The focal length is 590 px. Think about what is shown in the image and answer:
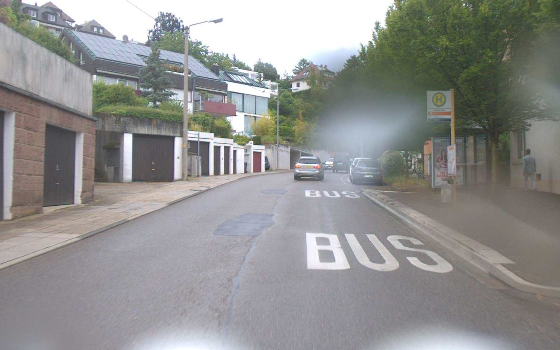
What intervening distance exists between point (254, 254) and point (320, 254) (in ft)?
3.42

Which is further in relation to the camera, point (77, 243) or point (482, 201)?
point (482, 201)

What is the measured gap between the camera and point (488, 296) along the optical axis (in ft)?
22.1

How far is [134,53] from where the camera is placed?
205 ft

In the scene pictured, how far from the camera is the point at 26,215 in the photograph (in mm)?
14394

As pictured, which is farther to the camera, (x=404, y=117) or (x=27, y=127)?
(x=404, y=117)

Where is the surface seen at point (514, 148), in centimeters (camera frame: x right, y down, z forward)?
(1061, -113, 2645)

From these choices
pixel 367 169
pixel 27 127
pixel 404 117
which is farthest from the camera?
pixel 367 169

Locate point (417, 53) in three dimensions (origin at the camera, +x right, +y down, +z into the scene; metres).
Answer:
(4.14, -3.48, 17.61)

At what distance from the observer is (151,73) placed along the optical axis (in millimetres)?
54758

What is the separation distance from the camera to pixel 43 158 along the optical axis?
49.8 ft

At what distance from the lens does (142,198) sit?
19.1 meters

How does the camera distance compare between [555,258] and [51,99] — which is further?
[51,99]

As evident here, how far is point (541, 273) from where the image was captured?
25.1 ft

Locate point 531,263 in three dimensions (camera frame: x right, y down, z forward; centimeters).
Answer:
(350, 117, 814)

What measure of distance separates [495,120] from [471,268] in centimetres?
1092

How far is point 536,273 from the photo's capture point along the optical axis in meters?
7.60

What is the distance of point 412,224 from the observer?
1436 centimetres

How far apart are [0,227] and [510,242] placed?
9697 millimetres

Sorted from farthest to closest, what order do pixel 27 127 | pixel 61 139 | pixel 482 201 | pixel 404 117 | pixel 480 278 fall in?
1. pixel 404 117
2. pixel 482 201
3. pixel 61 139
4. pixel 27 127
5. pixel 480 278

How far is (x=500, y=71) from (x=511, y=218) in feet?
13.1

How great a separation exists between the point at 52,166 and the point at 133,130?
14.5 meters

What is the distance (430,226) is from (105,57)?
49.9 m
